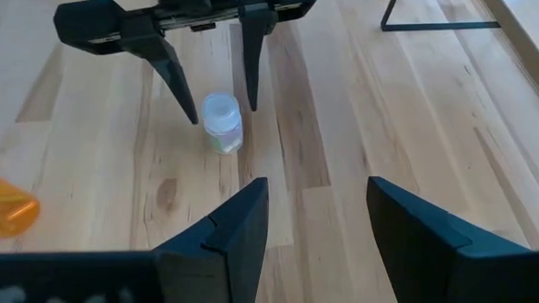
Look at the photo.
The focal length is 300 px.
**Question:** Which side of the orange bottle located at (17, 207) is the white cap located at (221, 115) on, left or right?
(A) right
(B) left
**Answer:** (A) right

**Question:** Suppose the robot wants the orange bottle located at (17, 207) to leave its view as fast as possible. Should it rotate the camera left or right?
(A) left
(B) right
**Answer:** (B) right

**Question:** Which side of the white cap located at (221, 115) is its far side from the gripper, right or left, as the camera sees it?
(A) right
(B) left
**Answer:** (B) left

